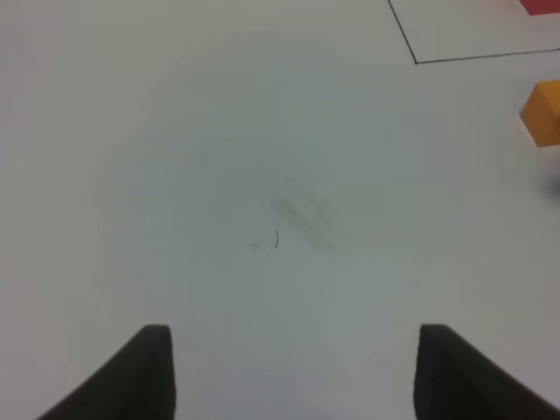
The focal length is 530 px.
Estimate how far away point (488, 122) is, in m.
0.444
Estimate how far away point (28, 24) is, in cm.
52.9
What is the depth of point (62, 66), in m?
0.493
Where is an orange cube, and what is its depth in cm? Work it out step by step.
Position in the image: (544, 112)
Edges: (539, 82), (539, 146)
Span in the image = 146 - 82 = 64 px
Real span ≈ 5.0 cm
Depth = focal length × real span / span in the image = 530 × 5.0 / 64 = 41.4 cm
